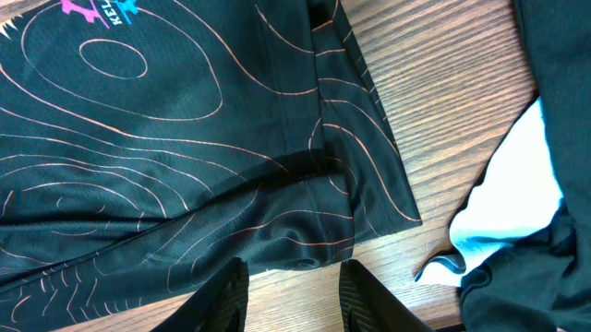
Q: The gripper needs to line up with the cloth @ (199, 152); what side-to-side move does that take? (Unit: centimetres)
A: I'd say 4.8 centimetres to the left.
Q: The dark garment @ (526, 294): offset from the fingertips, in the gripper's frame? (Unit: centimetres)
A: Move 16.8 centimetres to the right, 10.3 centimetres down and 8.5 centimetres forward.
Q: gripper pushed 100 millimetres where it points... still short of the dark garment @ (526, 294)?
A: no
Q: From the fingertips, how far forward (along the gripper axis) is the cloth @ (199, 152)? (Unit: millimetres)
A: Roughly 70 millimetres.
